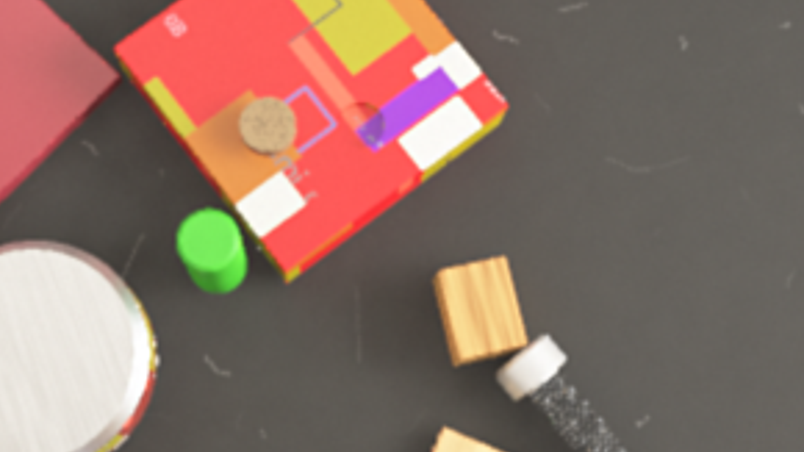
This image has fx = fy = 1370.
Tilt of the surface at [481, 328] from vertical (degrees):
90 deg
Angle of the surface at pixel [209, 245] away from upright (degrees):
90 deg
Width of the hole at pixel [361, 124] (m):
0.018 m
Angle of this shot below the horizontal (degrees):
78 deg
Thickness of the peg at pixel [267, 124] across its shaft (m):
0.021 m
